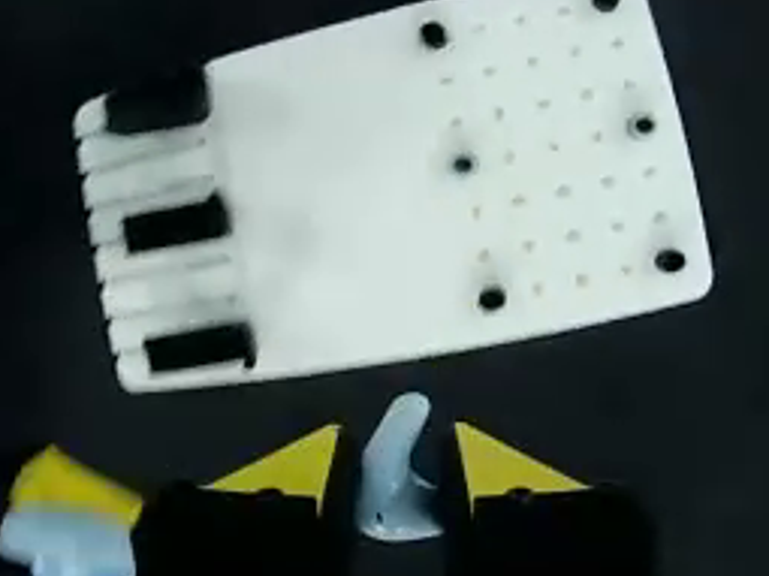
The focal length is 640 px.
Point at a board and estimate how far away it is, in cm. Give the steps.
Location: (396, 179)
Opposite edges: (353, 23), (423, 357)
Apparent size = sqrt((423 - 353)^2 + (357 - 23)^2) = 341 px
Real size ≈ 15.6 cm
Distance from the camera = focal length * real size / apparent size = 640 * 15.6 / 341 = 29.3 cm
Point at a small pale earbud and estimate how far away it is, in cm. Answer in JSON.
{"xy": [396, 499], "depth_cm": 9.7}
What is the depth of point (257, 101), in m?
0.29
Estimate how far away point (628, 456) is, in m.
0.27
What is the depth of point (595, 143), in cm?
27.0
